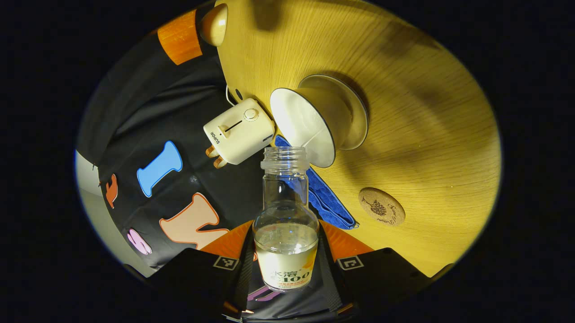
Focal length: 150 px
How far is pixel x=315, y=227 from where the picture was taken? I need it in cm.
It's 10.6 cm away.

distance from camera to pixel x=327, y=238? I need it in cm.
9.7 cm, roughly.

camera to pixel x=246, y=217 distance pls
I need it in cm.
It's about 45.8 cm away.

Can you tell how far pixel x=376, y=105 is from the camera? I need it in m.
It's about 0.110 m away.

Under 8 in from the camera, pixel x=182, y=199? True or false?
false

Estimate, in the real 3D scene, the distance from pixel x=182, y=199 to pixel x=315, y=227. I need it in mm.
They're about 528 mm apart.

